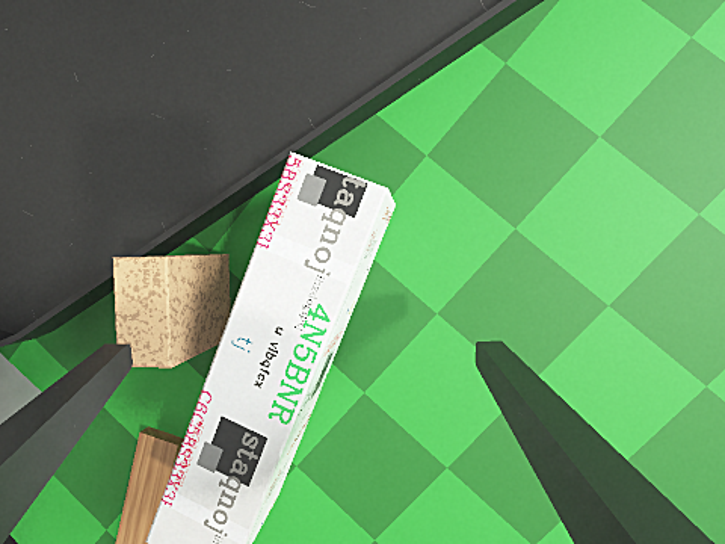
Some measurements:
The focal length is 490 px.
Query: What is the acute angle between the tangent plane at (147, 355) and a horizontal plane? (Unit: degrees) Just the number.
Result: 0
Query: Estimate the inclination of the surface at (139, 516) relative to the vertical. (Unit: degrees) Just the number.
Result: 90
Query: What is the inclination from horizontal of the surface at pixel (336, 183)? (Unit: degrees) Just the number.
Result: 0
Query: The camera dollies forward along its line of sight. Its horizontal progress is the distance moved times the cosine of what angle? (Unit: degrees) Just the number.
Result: 83
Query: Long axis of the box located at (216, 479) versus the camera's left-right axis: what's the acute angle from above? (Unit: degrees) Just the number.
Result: 68
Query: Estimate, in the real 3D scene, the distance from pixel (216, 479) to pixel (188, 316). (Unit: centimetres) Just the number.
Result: 5.8
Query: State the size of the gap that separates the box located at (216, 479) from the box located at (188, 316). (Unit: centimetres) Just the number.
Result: 1.5
